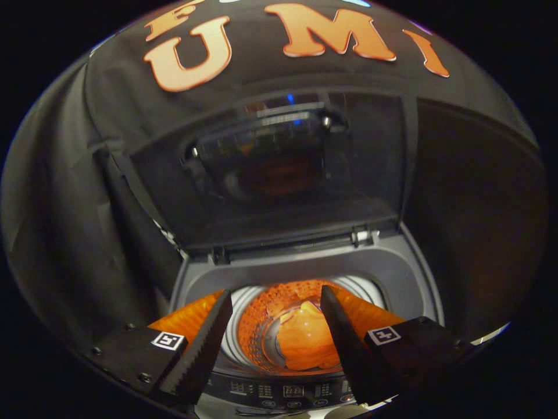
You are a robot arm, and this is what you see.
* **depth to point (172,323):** 7.9 centimetres
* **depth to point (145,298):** 51.7 centimetres
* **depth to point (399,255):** 21.4 centimetres
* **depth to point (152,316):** 49.6 centimetres
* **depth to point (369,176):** 21.7 centimetres
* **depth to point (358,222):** 24.5 centimetres
